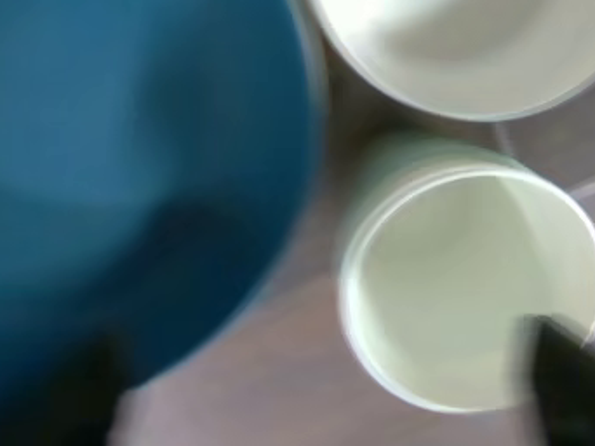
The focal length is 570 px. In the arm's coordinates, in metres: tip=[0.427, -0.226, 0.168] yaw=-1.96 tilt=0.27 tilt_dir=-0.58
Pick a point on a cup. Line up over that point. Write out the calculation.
Cup: at (474, 256)
Going straight down, the gripper lands at: (313, 185)
Gap right in the picture: about 0.071 m
Gap up in the picture: about -0.040 m
Picture right, in the arm's axes = (cos(yaw), sin(yaw)) = (cos(-1.96), sin(-1.96)) = (-0.379, -0.925)
Picture up, in the arm's axes = (-sin(yaw), cos(yaw)) = (0.925, -0.379)
Move = gap right * picture right + gap up * picture up = 0.071 * (-0.379, -0.925) + (-0.040) * (0.925, -0.379) = (-0.064, -0.051) m
Goal = tip + move = (0.427, -0.226) + (-0.064, -0.051) = (0.363, -0.277) m
Distance to move = sqrt((-0.064)^2 + (-0.051)^2) = 0.082 m
Lined up before moving (within 0.02 m)? 0.082 >= 0.02, so no
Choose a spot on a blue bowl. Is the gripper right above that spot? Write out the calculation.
Blue bowl: at (47, 121)
Going straight down, the gripper lands at: (313, 185)
Gap right in the picture: about -0.106 m
Gap up in the picture: about 0.017 m
Picture right, in the arm's axes = (cos(yaw), sin(yaw)) = (cos(-1.96), sin(-1.96)) = (-0.379, -0.925)
Picture up, in the arm's axes = (-sin(yaw), cos(yaw)) = (0.925, -0.379)
Move = gap right * picture right + gap up * picture up = -0.106 * (-0.379, -0.925) + 0.017 * (0.925, -0.379) = (0.056, 0.092) m
Goal = tip + move = (0.427, -0.226) + (0.056, 0.092) = (0.483, -0.134) m
Distance to move = sqrt(0.056^2 + 0.092^2) = 0.108 m
Lined up (within 0.02 m)? 0.108 >= 0.02, so no
